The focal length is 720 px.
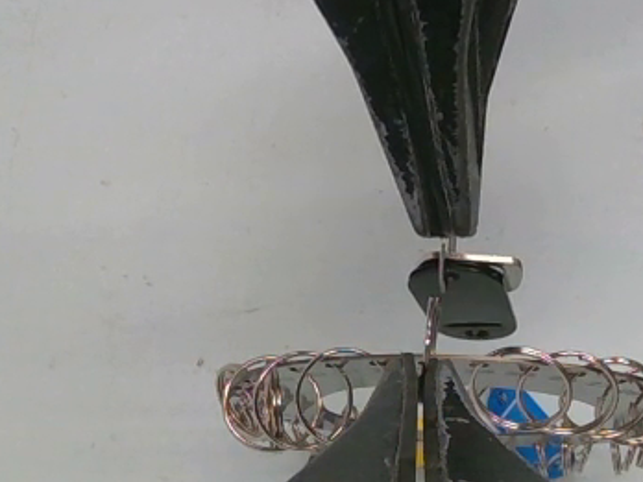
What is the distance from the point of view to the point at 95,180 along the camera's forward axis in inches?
17.39

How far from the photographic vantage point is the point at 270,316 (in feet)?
1.20

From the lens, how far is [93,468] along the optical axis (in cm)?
36.3

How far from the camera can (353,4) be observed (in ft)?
0.38

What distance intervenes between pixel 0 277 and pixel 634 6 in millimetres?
380

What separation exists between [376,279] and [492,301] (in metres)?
0.20

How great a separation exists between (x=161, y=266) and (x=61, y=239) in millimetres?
69

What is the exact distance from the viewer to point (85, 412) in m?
0.38

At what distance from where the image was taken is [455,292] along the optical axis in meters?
0.16

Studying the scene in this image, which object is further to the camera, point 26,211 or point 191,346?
point 26,211

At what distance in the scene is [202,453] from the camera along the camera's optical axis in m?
0.35

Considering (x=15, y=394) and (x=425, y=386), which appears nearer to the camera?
(x=425, y=386)

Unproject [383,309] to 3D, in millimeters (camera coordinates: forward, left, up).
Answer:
(348, -30, -33)

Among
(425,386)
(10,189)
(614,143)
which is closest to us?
(425,386)

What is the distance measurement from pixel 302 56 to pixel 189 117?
0.244ft

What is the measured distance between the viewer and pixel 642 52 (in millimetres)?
361

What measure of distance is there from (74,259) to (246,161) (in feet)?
0.36

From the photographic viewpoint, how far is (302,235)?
380 mm

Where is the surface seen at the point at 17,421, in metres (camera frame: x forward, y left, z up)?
(0.388, 0.154, -0.093)

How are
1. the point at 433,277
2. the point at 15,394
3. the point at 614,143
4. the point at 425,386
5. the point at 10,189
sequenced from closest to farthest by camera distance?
1. the point at 425,386
2. the point at 433,277
3. the point at 614,143
4. the point at 15,394
5. the point at 10,189

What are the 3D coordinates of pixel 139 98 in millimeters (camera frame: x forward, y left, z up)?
(457, 107, 84)

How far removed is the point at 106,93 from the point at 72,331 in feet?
0.50

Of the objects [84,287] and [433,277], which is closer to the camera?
[433,277]
